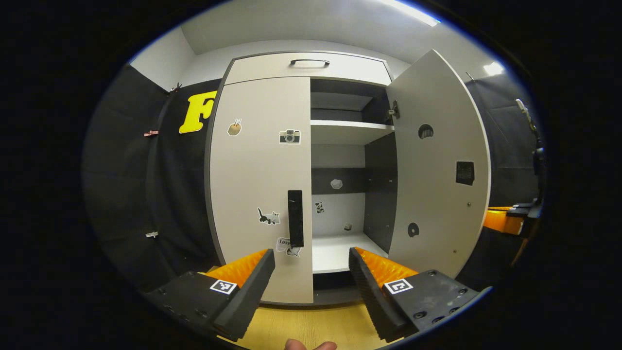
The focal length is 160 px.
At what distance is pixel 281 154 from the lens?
1.134 feet

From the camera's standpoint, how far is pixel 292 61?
0.339 m

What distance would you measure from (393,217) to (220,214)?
49.3 cm

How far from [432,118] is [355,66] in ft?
1.011

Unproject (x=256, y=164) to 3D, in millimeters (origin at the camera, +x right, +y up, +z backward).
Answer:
(-121, 35, -342)

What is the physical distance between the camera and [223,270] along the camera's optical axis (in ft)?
0.287

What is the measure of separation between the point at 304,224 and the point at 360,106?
0.579m

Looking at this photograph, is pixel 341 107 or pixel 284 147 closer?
pixel 284 147

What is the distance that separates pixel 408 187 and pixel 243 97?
51.0 cm

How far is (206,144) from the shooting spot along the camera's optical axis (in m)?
0.332

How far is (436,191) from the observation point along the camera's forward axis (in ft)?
0.781

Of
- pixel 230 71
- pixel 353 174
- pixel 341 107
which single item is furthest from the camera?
pixel 353 174

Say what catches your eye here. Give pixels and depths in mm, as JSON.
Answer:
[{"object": "shoe cabinet", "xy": [311, 65], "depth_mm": 349}]

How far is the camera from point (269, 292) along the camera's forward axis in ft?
1.156

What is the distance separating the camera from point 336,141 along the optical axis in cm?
60.0

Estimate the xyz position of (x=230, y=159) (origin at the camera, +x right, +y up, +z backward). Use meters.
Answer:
(-0.189, 0.049, -0.338)

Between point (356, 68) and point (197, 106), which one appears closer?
point (356, 68)

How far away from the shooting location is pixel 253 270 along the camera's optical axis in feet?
0.315
